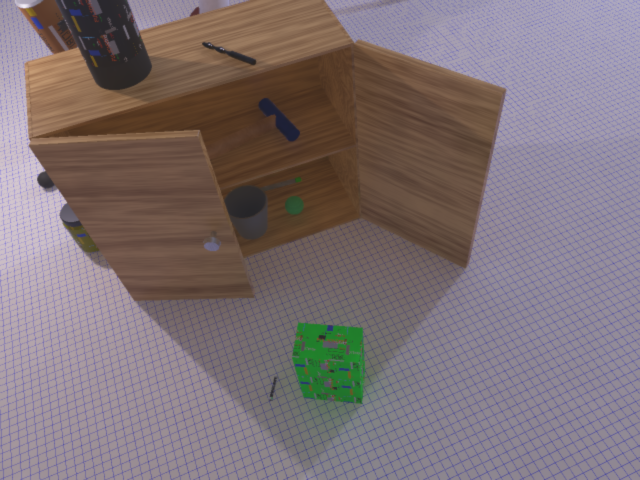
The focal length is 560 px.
Find the distance between the surface at (x=143, y=73) and the camera. No need to be exact. -> Estimated at 33in.
How much distance separates the camera from the ball at pixel (x=294, y=205)? No need to be exact. -> Roughly 46in.
So how far away from us is the box at pixel (x=330, y=362) in this picture? No need to be exact. -> It's 33in away.
The box at pixel (x=330, y=362) from the ball at pixel (x=294, y=205), distance? No need to be exact. -> About 17in.
How far is the surface at (x=328, y=171) to the cup at pixel (x=245, y=207)? No need to be exact. -> approx 8in
What depth would a depth sensor at the camera report for the surface at (x=347, y=378)? No need to be exact. -> It's roughly 34in from the lens.
